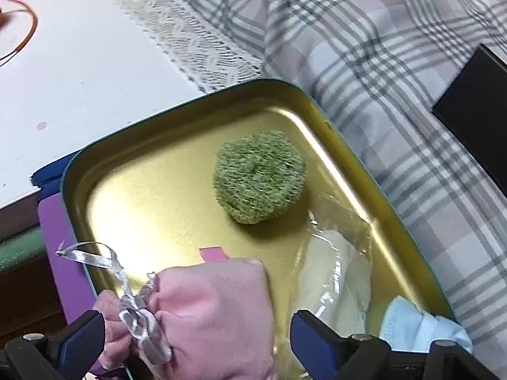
### If objects in the photo were listed from top to bottom, which of the green scrubber or the pink pouch would come later?
the pink pouch

### If you rotated this photo by 180 degrees, would the pink pouch be the higher of the two, compared with the green scrubber?
yes

